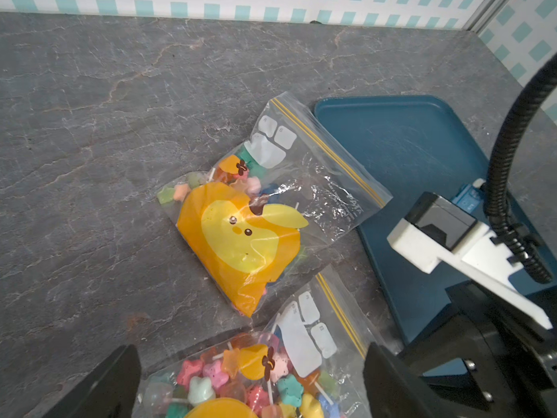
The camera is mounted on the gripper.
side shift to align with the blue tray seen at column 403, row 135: 9.7 inches right.
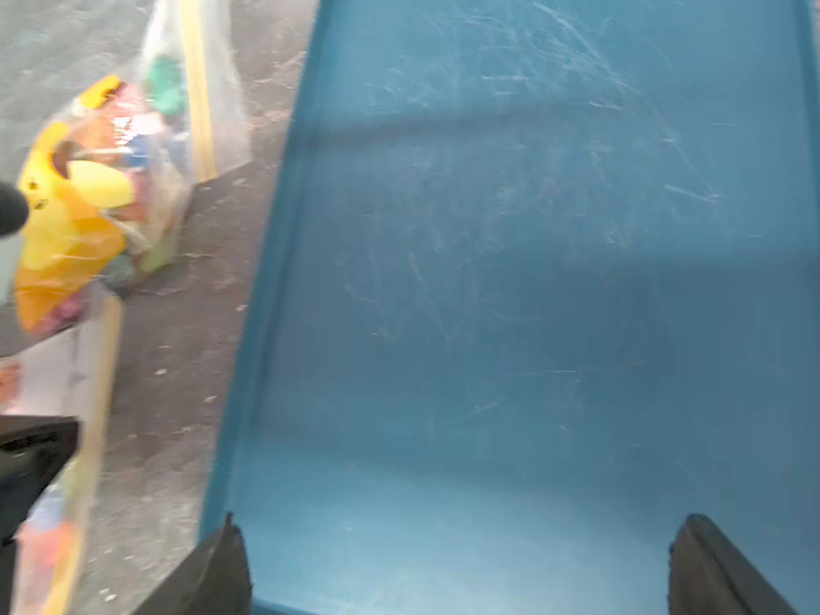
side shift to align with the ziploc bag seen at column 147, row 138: 7.0 inches left.
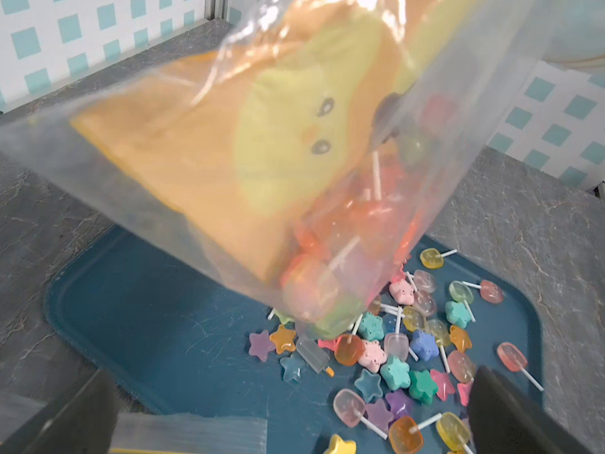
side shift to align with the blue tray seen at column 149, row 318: 4.4 inches left.
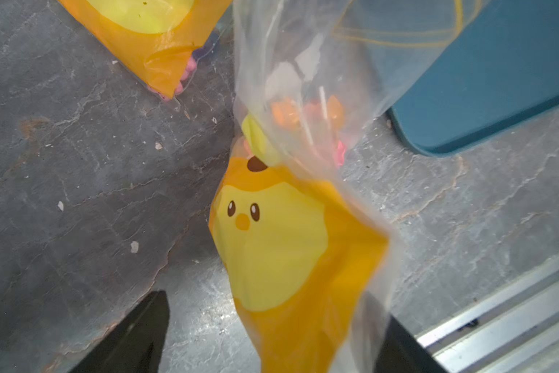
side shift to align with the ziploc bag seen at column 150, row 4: 2.6 inches left.
